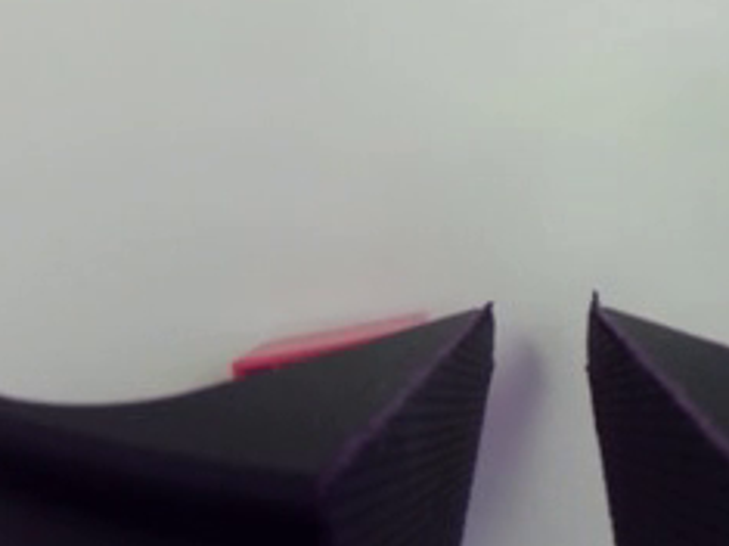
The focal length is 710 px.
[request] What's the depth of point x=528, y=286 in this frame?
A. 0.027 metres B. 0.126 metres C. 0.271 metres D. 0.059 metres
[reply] B.
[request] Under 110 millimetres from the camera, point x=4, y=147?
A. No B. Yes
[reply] A.
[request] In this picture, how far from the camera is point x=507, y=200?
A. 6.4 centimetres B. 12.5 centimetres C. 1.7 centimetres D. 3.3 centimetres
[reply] B.
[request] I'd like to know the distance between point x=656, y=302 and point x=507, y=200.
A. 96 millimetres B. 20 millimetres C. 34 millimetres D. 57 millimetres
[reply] C.
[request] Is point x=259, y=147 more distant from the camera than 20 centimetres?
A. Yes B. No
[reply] B.
